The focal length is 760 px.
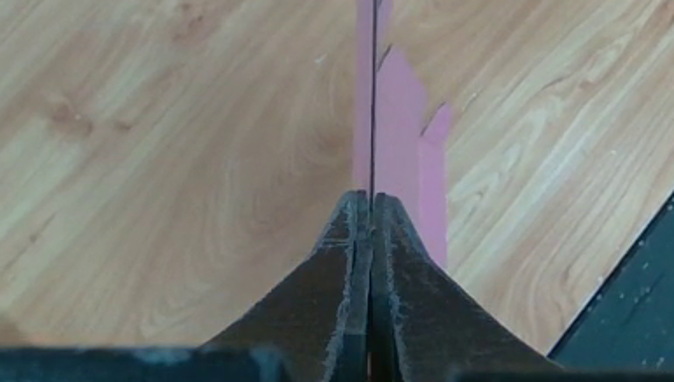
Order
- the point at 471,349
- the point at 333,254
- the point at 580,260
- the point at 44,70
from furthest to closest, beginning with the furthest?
the point at 44,70 > the point at 580,260 > the point at 333,254 > the point at 471,349

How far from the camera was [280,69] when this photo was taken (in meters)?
0.43

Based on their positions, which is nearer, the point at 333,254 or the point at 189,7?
the point at 333,254

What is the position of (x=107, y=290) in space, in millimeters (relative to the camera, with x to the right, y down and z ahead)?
(-123, 52, 420)

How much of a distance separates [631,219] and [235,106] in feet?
0.75

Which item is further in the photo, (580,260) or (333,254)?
(580,260)

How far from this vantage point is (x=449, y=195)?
0.42 metres

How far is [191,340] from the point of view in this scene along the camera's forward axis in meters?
0.41

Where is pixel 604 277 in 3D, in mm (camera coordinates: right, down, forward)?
(144, 46, 405)

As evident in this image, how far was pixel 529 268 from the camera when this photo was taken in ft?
1.34

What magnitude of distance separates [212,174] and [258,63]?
6.8cm

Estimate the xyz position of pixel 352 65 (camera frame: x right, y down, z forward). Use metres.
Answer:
(0.009, -0.072, 0.430)

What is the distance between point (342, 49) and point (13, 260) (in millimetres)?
214

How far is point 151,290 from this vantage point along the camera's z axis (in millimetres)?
418

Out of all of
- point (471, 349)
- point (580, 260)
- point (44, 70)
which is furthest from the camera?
point (44, 70)

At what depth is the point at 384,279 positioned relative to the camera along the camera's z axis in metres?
0.10

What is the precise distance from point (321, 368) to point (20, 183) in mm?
398

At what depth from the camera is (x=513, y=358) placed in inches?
3.04

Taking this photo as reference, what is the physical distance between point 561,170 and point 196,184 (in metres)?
0.20

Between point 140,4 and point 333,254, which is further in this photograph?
point 140,4

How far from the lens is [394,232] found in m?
0.12

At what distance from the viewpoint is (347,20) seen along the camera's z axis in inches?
17.06

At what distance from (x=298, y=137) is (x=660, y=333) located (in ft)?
0.72
